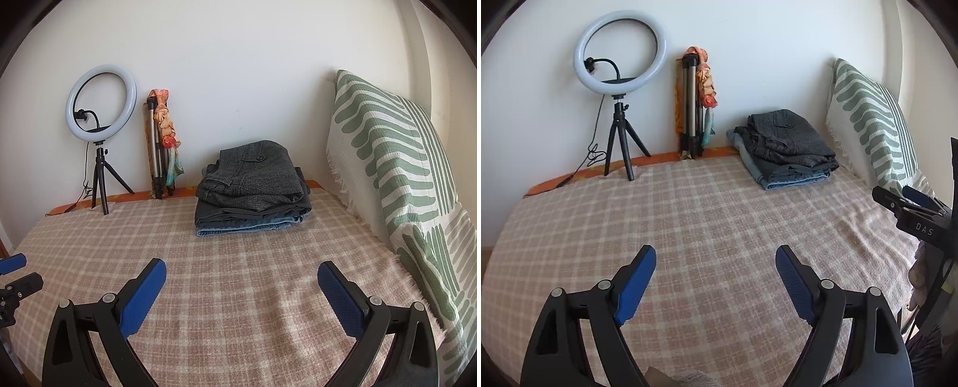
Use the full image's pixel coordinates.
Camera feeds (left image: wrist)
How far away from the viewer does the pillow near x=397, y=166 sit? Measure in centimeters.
around 31.5 cm
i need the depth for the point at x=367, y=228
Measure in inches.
around 14.8 in
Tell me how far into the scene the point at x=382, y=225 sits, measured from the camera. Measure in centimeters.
around 35.3 cm
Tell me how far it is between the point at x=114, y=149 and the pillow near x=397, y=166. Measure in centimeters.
around 81.0 cm
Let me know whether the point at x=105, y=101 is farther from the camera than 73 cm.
no
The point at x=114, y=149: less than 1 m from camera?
yes
